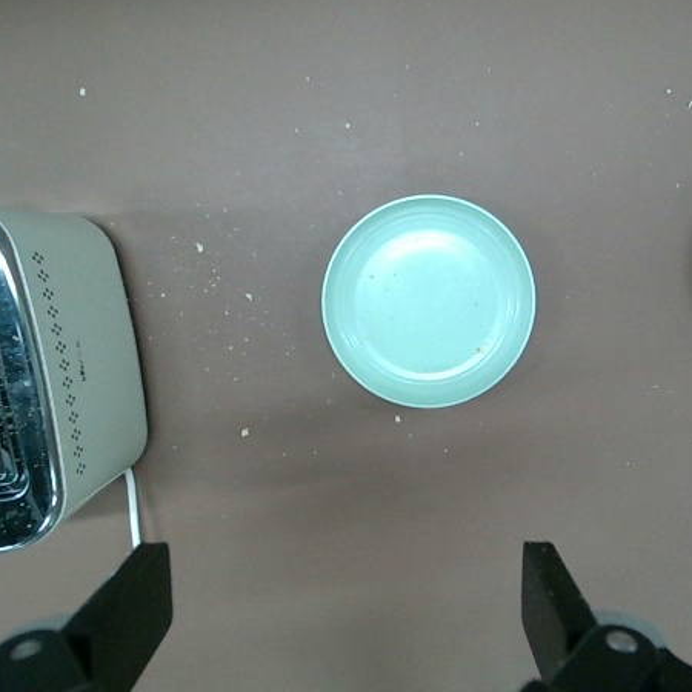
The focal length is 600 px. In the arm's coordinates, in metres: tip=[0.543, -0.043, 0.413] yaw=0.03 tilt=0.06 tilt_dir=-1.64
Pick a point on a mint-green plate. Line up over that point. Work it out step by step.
Mint-green plate: pixel (428, 285)
Going straight down, the gripper lands at: (378, 332)
Error right in the picture ~ 0.049 m
Error up in the picture ~ 0.045 m
Picture right, in the arm's axes = (cos(yaw), sin(yaw)) = (cos(0.03), sin(0.03)) = (1.000, 0.030)
Picture up, in the arm's axes = (-sin(yaw), cos(yaw)) = (-0.030, 1.000)
Move = error right * picture right + error up * picture up = 0.049 * (1.000, 0.030) + 0.045 * (-0.030, 1.000) = (0.048, 0.046) m
Target = tip + move = (0.543, -0.043) + (0.048, 0.046) = (0.591, 0.003) m
Distance to move = sqrt(0.048**2 + 0.046**2) = 0.066 m
Lined up already (within 0.02 m)? 0.066 >= 0.02, so no
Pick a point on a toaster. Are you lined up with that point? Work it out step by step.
Toaster: pixel (17, 403)
Going straight down, the gripper lands at: (378, 332)
Error right in the picture ~ -0.241 m
Error up in the picture ~ -0.017 m
Picture right, in the arm's axes = (cos(yaw), sin(yaw)) = (cos(0.03), sin(0.03)) = (1.000, 0.030)
Picture up, in the arm's axes = (-sin(yaw), cos(yaw)) = (-0.030, 1.000)
Move = error right * picture right + error up * picture up = -0.241 * (1.000, 0.030) + (-0.017) * (-0.030, 1.000) = (-0.240, -0.024) m
Target = tip + move = (0.543, -0.043) + (-0.240, -0.024) = (0.303, -0.067) m
Distance to move = sqrt((-0.240)**2 + (-0.024)**2) = 0.241 m
Lined up (within 0.02 m)? 0.241 >= 0.02, so no
